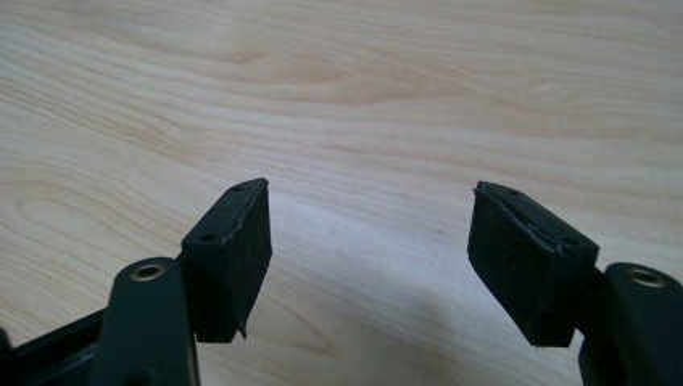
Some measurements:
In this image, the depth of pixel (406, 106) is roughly 7 inches.
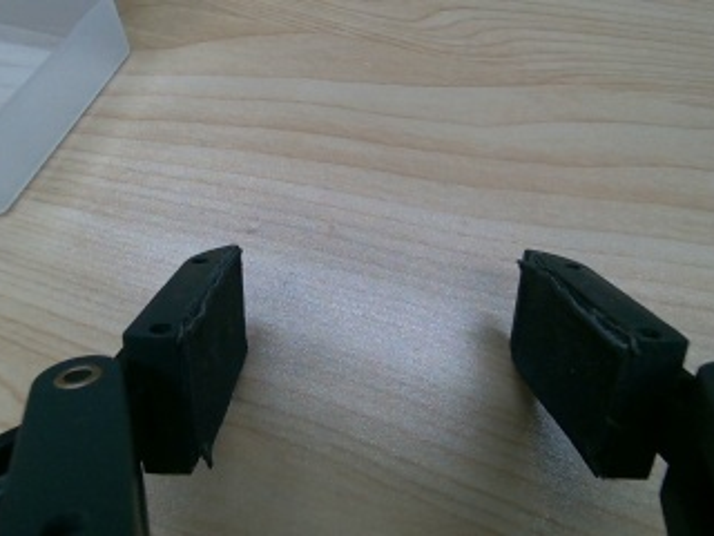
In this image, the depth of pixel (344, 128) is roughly 5 inches.
